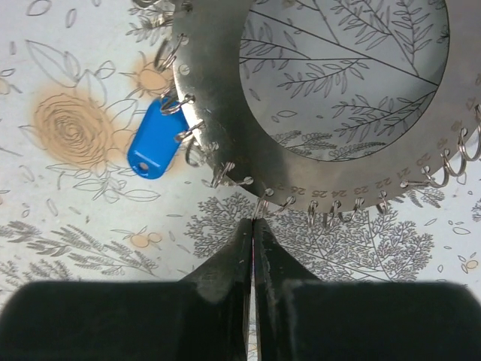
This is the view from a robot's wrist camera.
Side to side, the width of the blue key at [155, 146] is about 2.2 cm.
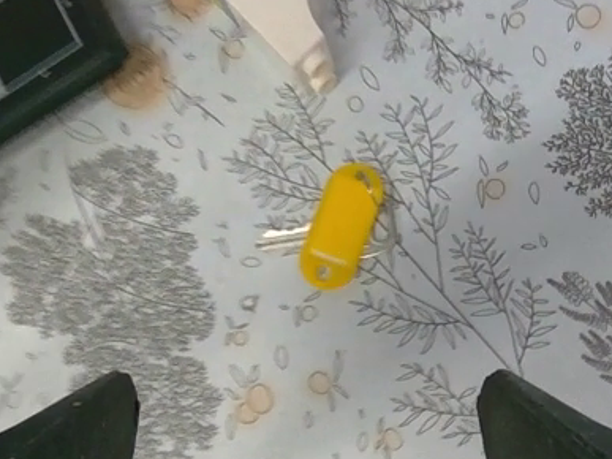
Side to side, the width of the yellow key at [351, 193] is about 2.2 cm.
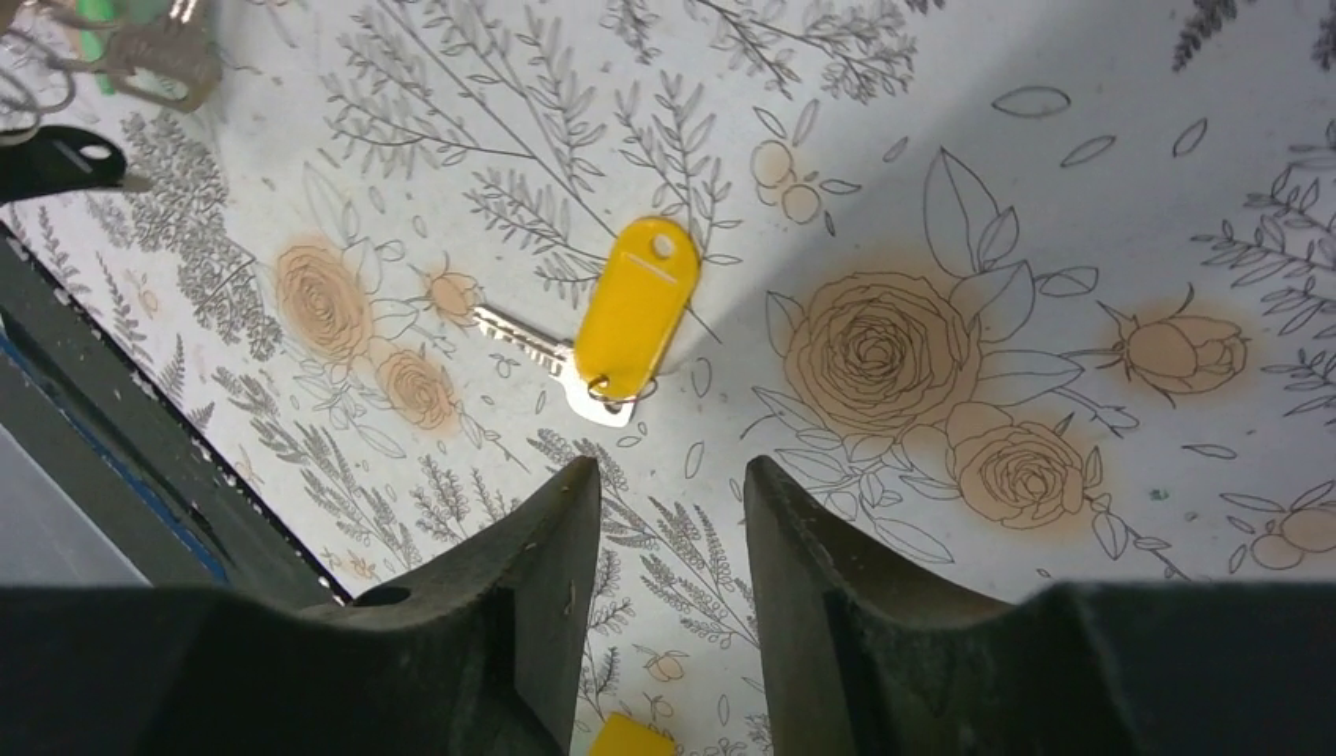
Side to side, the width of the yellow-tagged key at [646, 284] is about 2.3 cm.
